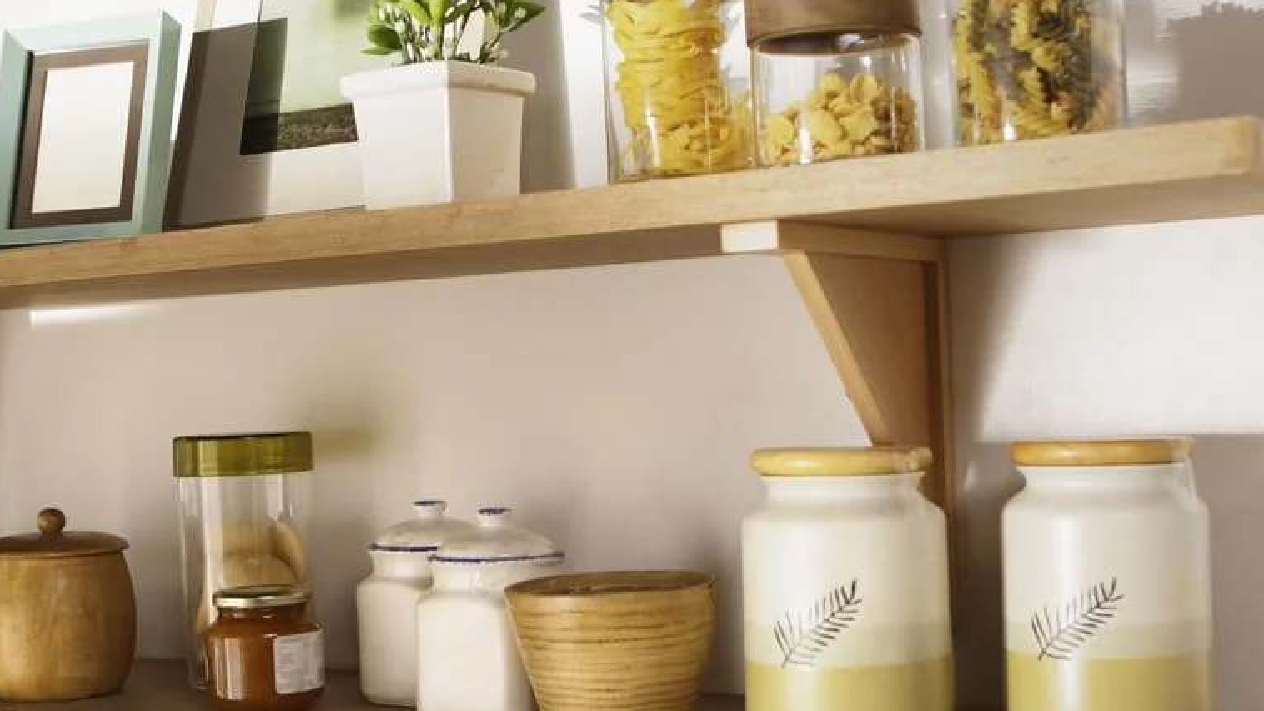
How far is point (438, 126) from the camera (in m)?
1.311
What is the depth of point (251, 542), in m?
1.536
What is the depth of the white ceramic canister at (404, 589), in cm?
144.5
